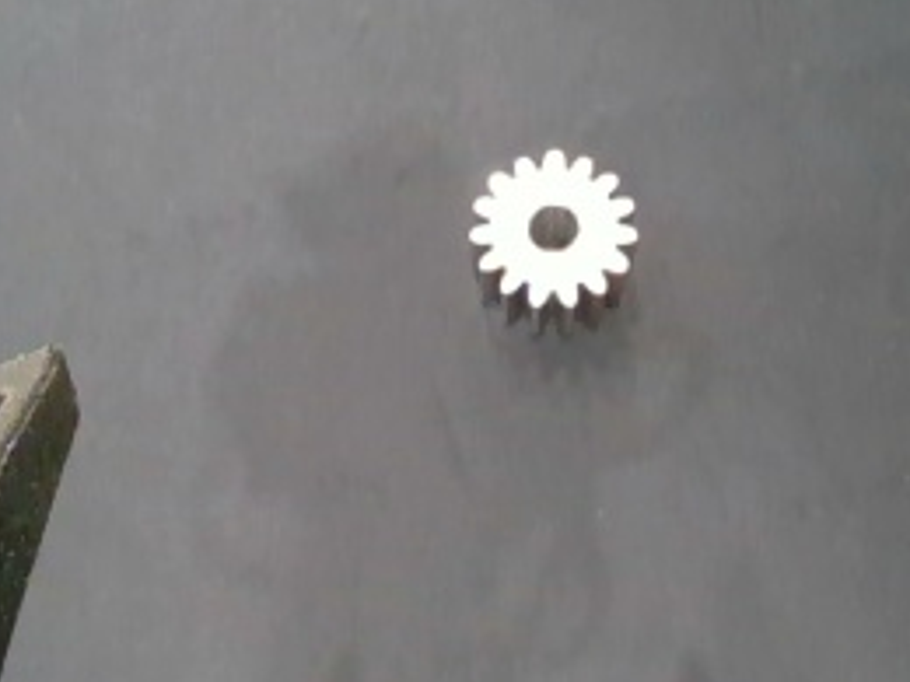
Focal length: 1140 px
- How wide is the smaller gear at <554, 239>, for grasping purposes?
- Looks like 4.6 cm.
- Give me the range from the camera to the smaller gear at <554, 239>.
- 36.8 cm, roughly.
